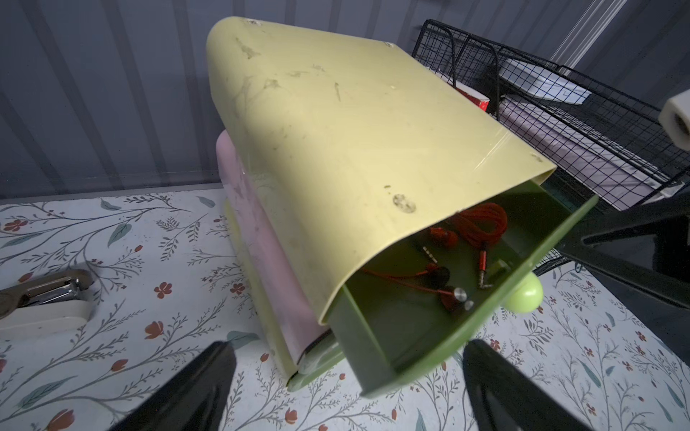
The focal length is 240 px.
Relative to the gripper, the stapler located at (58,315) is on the left.
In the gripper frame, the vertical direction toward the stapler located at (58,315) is down.
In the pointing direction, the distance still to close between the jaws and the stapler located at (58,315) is 8.5 centimetres.
